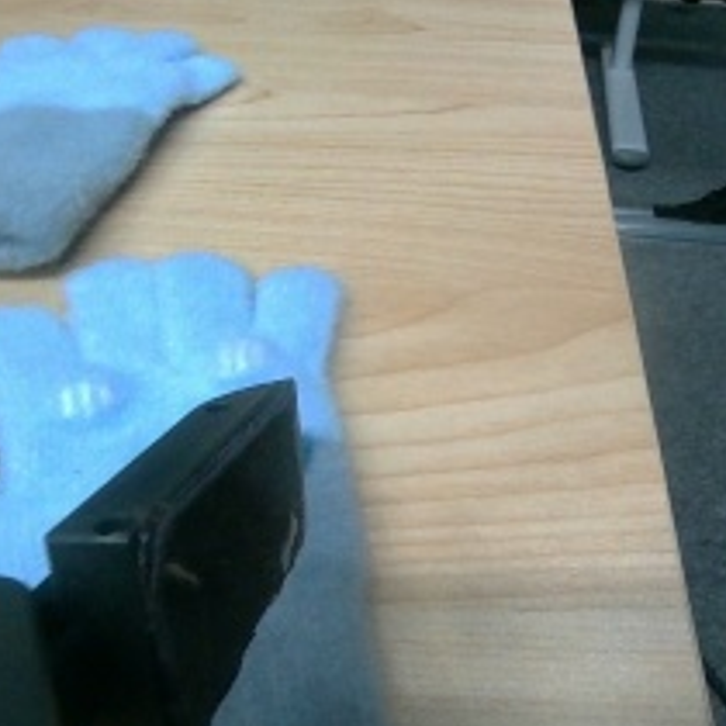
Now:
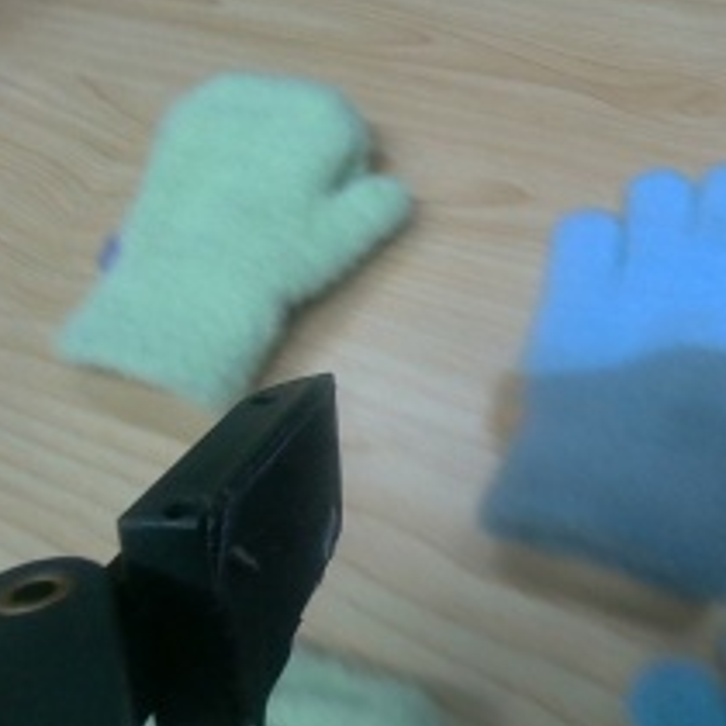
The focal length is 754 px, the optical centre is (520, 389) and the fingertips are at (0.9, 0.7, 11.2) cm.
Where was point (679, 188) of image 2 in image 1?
[47, 41]
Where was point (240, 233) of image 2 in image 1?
out of view
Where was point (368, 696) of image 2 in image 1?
out of view
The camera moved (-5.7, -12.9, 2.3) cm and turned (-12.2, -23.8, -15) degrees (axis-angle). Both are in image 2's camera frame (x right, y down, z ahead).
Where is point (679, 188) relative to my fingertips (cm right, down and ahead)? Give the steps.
Match in image 1: (47, 41)
Lens distortion: small
Without the rotation = (47, 41) rotated by (12.2, 23.8, 15) degrees = (494, -187)
Parallax in y = -187 - 188 = -375 px
Pixels from centre = -187 - 389 = -576 px
Depth = (focal length × move down - pixels from centre × move ahead) / parallax = (754 × (-12.9) - (-576) × 2.3) / (-375) = (-9726.6 - (-1324.8)) / (-375) = -8401.8 / (-375) = 22.4 cm
Right of the camera = (x - centre x) × depth / focal length = (679 - 520) × 22.4 / 754 = 4.7 cm
Down from the camera = (y - centre y) × depth / focal length = (188 - 389) × 22.4 / 754 = -6.0 cm
Offset = (right, down, depth) - fingertips = (4.7, -6.0, 22.4) - (0.9, 0.7, 11.2) = (3.8, -6.7, 11.2) cm
If I closed now, would that point be between the fingertips? no
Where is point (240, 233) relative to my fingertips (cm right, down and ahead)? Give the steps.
Match in image 1: out of view, so can't triangulate
Estimated depth ≈ 21.0 cm
Right of the camera = (x - centre x) × depth / focal length = (240 - 520) × 21.0 / 754 = -7.8 cm
Down from the camera = (y - centre y) × depth / focal length = (233 - 389) × 21.0 / 754 = -4.3 cm
Offset = (right, down, depth) - fingertips = (-7.8, -4.3, 21.0) - (0.9, 0.7, 11.2) = (-8.7, -5.0, 9.8) cm
If I closed now, would that point be between the fingertips? no
